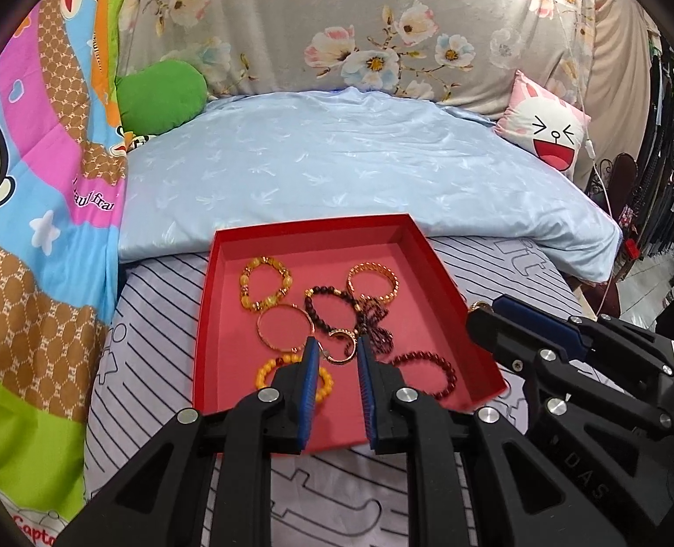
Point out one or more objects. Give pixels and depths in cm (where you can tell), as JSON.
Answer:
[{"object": "small rose-gold ring", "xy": [337, 353]}, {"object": "green cushion", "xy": [161, 97], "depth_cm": 56.0}, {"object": "gold chain bracelet", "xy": [374, 280]}, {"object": "pink bunny pillow", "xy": [547, 125]}, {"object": "red tray", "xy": [442, 269], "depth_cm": 26.2}, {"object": "cartoon blanket", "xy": [43, 208]}]

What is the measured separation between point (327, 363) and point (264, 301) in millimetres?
92

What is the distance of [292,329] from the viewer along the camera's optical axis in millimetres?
260

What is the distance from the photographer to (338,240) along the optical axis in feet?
1.09

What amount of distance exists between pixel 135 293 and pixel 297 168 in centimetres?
31.4

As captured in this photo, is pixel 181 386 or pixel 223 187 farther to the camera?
pixel 223 187

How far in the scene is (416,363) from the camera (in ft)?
0.78

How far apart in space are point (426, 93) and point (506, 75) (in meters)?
0.38

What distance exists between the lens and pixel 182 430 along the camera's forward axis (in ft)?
0.19

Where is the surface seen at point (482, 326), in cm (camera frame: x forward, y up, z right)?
(11.0, -2.5, 6.7)

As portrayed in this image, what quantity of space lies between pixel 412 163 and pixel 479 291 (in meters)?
0.29

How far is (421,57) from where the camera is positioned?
0.73 m

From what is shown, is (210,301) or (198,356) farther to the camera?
(210,301)

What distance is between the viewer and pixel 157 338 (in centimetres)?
23.7

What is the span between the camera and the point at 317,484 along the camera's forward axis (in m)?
0.16

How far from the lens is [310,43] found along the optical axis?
0.67 meters

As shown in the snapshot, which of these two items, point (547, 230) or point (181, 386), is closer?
point (181, 386)

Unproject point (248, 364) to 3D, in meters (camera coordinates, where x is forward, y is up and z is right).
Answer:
(0.231, -0.084, -0.082)
